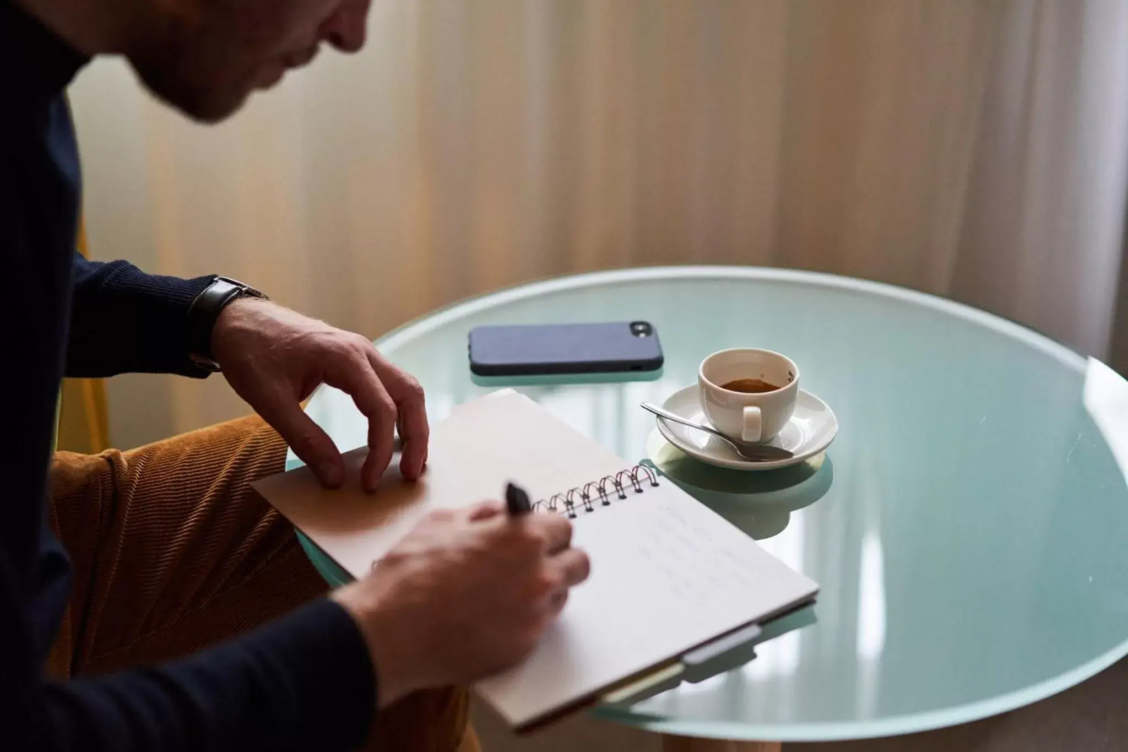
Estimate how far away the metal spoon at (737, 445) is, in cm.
93.3
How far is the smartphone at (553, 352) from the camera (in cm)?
113.0
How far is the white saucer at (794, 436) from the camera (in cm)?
97.2
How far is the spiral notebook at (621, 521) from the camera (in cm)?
81.3
